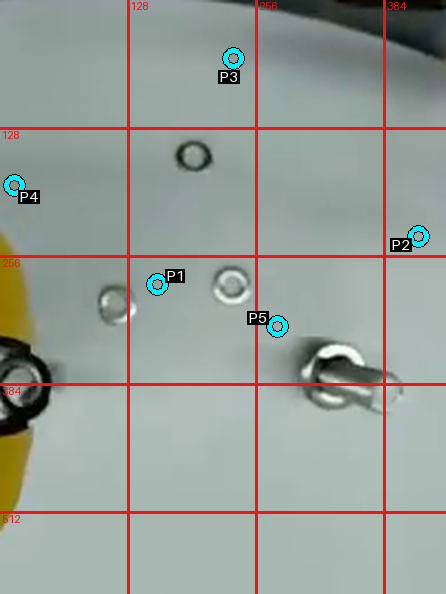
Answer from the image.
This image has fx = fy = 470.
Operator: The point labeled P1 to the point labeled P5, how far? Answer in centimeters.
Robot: 6.7
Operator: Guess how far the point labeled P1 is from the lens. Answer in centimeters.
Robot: 23.3
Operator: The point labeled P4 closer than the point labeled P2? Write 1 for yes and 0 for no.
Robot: 1
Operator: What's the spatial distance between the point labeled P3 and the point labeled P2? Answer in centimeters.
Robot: 15.2
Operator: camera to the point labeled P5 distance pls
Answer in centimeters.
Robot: 24.6
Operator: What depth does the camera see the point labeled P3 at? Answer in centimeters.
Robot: 24.5
